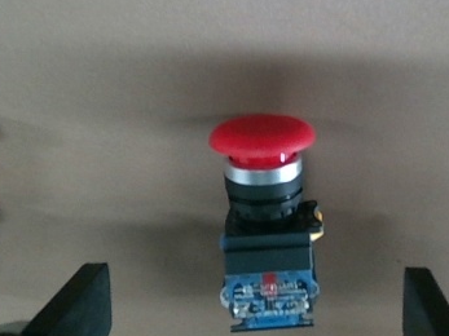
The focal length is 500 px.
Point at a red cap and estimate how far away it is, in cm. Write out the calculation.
Pixel: (258, 141)
Endpoints: (210, 141), (313, 141)
Size in the image = 313 − 210 = 103 px
Actual size ≈ 3.7 cm
Distance = focal length × actual size / size in the image = 500 × 3.7 / 103 = 18.0 cm
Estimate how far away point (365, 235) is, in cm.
21.2
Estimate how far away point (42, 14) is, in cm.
19.5
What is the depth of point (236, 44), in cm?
19.7
